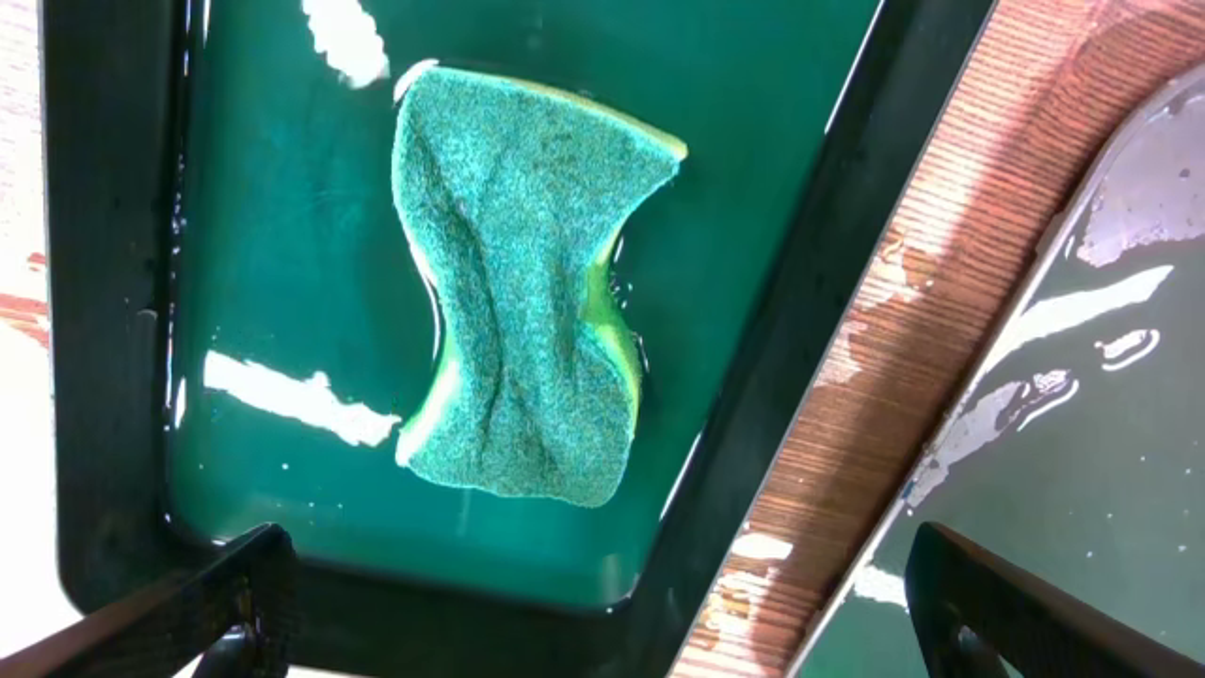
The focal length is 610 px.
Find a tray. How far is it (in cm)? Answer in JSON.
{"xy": [1130, 434], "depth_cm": 22.6}
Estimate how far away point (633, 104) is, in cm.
17.1
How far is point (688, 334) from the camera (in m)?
0.199
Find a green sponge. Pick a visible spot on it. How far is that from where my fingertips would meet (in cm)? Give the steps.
Where the fingertips would meet: at (596, 556), depth ≈ 9.5 cm
Green sponge: at (518, 283), depth ≈ 15.6 cm
Ahead = object depth - fingertip depth = 15.6 - 9.5 = 6.1 cm
Right of the fingertips ≈ -2.0 cm
Down from the fingertips ≈ -4.8 cm
Total distance = √(ahead² + right² + down²) = √(6.1² + (-2.0)² + (-4.8)²) = 8.0 cm
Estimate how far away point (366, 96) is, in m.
0.165
